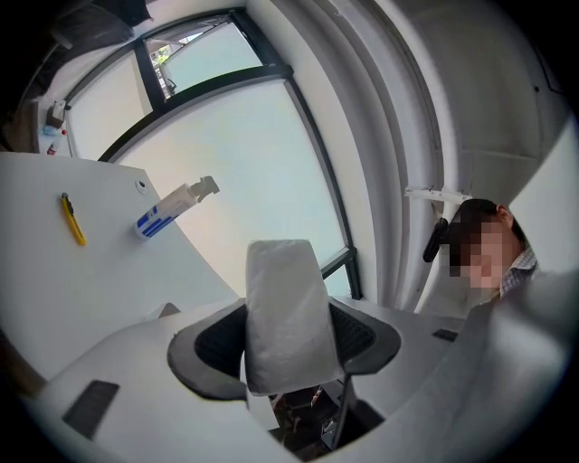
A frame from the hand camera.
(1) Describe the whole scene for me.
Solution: This is a fisheye view of an indoor space with white work surfaces and a large dark-framed window with pale panes. A white and blue bottle stands out on the surface to the left, and a white wrapped item is between the black gripper jaws in the middle. A person with dark hair is partly visible on the right.
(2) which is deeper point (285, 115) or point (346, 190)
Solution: Point (346, 190), by depth.
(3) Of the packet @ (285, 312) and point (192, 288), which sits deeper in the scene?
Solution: Point (192, 288) sits farther back.
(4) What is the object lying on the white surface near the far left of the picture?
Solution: It is a yellow utility knife with a dark end.
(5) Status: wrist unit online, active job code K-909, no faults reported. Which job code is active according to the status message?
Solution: K-909
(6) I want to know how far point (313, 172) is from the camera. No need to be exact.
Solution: Looks like 982 mm.
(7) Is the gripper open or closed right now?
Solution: It is partly open, with its black jaws on either side of a white wrapped item.
